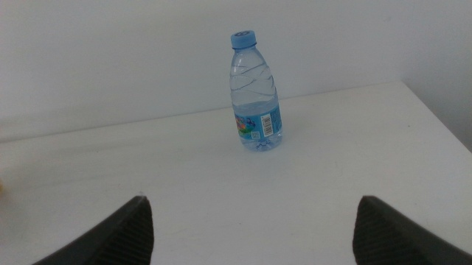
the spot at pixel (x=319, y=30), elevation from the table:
0.119 meters
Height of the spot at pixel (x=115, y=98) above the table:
0.058 meters
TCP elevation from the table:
0.169 meters
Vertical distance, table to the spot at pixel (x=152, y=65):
0.110 meters
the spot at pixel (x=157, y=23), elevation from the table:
0.181 meters
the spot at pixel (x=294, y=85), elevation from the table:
0.026 meters
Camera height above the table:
0.252 meters
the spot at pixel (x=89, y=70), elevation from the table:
0.120 meters
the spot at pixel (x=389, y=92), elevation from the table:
0.000 meters
